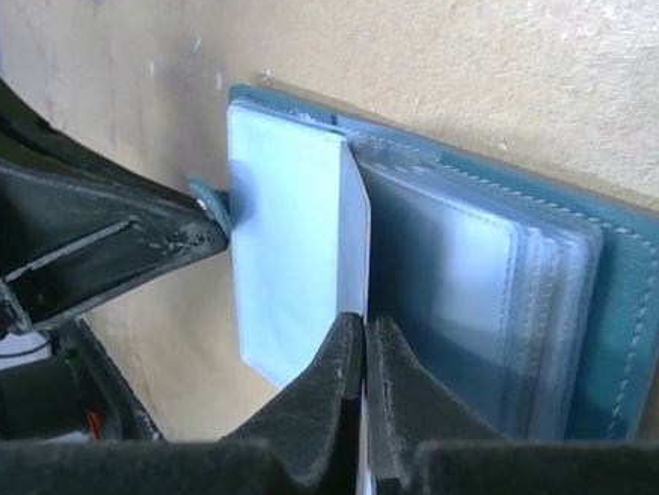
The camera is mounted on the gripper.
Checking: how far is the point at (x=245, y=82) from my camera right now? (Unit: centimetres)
23.0 cm
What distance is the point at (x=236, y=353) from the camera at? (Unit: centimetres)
28.5 cm
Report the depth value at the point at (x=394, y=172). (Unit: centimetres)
15.5 cm
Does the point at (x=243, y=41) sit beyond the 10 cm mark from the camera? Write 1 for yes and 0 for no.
1
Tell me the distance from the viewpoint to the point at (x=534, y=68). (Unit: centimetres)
12.7 cm
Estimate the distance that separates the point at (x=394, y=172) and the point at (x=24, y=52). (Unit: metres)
0.480 m
